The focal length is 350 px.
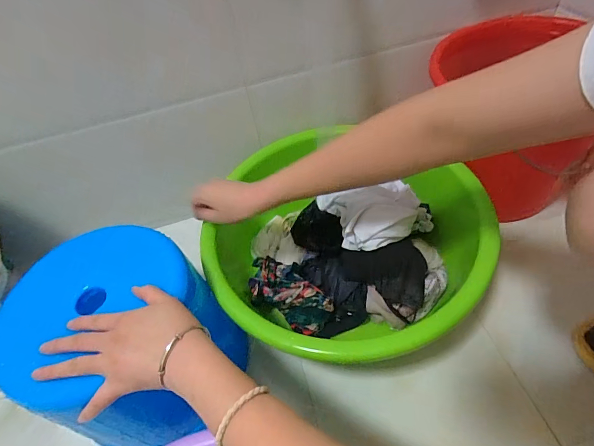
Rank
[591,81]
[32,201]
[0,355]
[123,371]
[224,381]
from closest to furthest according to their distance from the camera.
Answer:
[591,81]
[224,381]
[123,371]
[0,355]
[32,201]

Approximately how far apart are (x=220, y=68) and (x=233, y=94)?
0.156 ft

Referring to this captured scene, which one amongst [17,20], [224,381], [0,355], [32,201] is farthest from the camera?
[32,201]

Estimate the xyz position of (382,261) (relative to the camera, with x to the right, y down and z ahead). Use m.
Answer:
(0.139, 0.063, 0.576)

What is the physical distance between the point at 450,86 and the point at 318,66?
14.67 inches

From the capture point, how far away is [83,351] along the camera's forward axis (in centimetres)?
36.6

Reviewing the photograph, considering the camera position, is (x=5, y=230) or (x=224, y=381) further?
(x=5, y=230)

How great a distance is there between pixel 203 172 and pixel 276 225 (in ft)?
0.585

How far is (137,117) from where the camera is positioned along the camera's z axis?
1.961 feet

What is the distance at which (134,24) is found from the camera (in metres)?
0.499

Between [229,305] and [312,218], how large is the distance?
21.3 cm

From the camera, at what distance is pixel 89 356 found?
1.173 ft

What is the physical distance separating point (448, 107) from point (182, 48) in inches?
16.30

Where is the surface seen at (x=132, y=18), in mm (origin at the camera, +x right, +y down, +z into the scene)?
(-231, -286, 494)

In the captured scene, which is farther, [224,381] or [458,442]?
[458,442]

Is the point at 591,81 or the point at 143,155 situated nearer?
the point at 591,81

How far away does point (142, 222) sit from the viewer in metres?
0.747

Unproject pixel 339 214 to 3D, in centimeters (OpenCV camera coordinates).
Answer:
(7.0, -1.4, 57.7)

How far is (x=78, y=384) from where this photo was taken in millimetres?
352

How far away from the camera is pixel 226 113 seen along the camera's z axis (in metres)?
0.630

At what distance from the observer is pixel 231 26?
546 millimetres

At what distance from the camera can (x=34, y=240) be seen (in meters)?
0.684

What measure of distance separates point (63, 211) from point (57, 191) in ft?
0.142
